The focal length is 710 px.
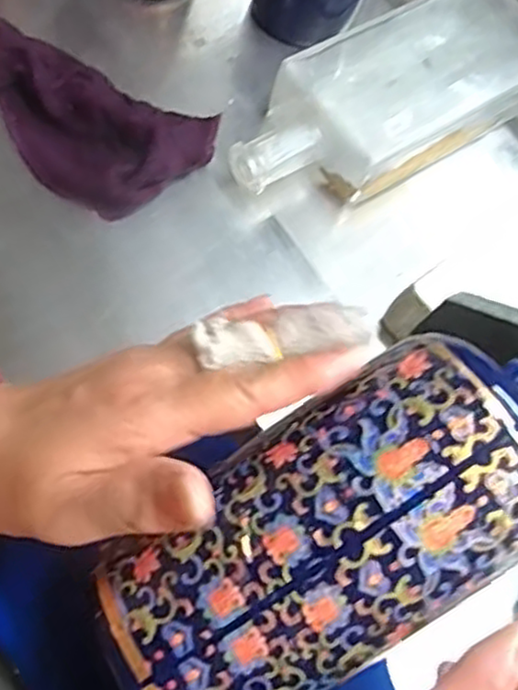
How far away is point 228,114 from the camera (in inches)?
17.63

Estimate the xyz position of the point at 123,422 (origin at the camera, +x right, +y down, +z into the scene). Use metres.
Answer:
(-0.047, 0.025, 0.245)

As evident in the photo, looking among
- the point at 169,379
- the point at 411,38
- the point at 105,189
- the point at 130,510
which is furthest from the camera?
the point at 411,38

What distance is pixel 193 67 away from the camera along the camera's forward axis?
18.17 inches

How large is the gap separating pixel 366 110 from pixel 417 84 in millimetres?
42

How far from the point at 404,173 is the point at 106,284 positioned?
0.194 m

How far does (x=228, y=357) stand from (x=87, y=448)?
5.9cm

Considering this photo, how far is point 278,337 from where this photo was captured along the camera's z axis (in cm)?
26.9

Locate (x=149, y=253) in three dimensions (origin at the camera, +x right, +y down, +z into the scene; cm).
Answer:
(-6.4, -5.4, 40.2)

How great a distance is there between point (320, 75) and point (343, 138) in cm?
4.2

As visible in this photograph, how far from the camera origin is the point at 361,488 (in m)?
0.244

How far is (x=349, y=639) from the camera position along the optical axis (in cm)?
24.5

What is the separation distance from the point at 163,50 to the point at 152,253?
0.164 m

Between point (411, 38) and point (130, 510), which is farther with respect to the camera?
point (411, 38)

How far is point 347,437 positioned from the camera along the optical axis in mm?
252

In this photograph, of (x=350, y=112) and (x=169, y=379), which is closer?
(x=169, y=379)

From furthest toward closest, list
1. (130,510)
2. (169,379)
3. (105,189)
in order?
(105,189) > (169,379) > (130,510)

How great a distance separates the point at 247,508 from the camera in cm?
24.9

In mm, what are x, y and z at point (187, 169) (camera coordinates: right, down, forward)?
(-44, -108, 418)

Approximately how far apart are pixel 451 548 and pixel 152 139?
263 millimetres

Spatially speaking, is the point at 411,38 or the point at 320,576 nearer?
the point at 320,576

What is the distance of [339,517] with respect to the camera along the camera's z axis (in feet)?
0.792

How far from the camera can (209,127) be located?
1.448 ft
